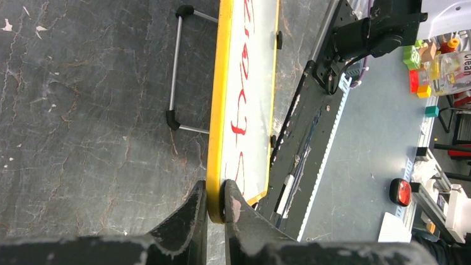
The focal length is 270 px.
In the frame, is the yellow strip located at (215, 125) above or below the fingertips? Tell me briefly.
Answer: The yellow strip located at (215, 125) appears above the fingertips in the frame.
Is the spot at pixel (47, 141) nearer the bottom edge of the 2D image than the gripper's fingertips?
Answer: No.
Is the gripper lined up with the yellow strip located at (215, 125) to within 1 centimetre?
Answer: No
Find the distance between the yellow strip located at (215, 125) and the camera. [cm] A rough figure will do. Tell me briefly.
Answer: Close to 13 centimetres.
